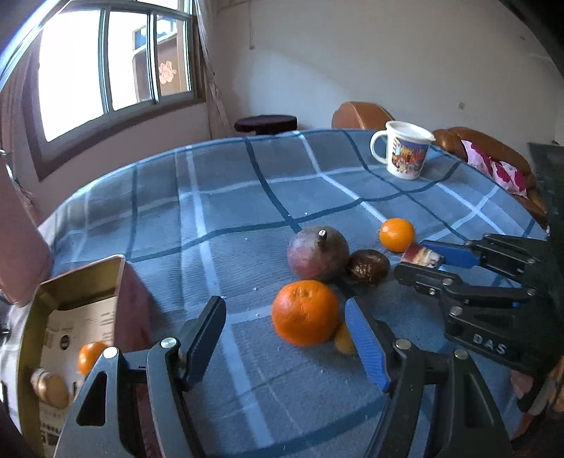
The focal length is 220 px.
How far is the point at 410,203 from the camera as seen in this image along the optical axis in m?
0.29

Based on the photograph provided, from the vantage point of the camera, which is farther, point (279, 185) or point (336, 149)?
point (336, 149)

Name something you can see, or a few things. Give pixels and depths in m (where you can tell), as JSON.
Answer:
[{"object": "cartoon mug", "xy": [405, 150], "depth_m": 0.321}, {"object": "dark wrinkled fruit", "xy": [367, 265], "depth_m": 0.169}, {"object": "small yellow-brown fruit", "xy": [343, 339], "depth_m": 0.129}, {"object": "stem", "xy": [322, 235], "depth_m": 0.147}, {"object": "open pink tin box", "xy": [71, 317]}]

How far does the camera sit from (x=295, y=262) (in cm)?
16.9

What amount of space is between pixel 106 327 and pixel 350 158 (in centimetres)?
45.3

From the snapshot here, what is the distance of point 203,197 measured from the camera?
0.29 m

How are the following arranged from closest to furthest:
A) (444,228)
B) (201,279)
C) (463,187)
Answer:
(201,279) → (444,228) → (463,187)

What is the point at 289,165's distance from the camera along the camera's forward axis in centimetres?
35.3

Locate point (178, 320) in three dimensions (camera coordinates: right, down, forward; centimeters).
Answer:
(-8.7, 6.4, 15.6)

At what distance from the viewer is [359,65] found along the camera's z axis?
1.63 metres

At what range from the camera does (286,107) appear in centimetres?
210.7

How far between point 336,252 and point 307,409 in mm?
115

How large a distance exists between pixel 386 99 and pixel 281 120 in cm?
125.3

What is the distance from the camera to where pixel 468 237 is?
0.734 feet

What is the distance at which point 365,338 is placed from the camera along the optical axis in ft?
0.28

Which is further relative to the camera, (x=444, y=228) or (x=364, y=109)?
(x=364, y=109)

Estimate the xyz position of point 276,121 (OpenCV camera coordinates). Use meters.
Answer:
(-0.066, -1.139, 1.805)

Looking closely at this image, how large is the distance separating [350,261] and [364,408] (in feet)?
0.39
